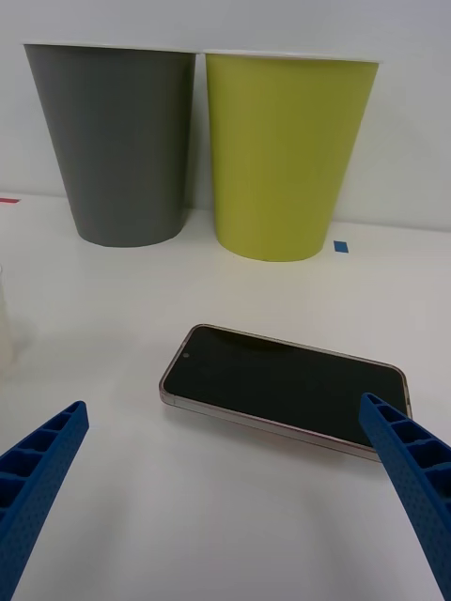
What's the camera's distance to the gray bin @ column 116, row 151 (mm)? 426 mm from the camera.
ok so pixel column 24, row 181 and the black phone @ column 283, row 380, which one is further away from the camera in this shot The more distant is pixel column 24, row 181.
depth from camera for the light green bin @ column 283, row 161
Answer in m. It's 0.406 m away.
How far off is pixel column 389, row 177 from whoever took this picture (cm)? 57.1 cm.
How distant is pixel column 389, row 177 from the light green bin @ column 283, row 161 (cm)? 25.6 cm
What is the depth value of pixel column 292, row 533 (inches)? Looks like 8.1 in.
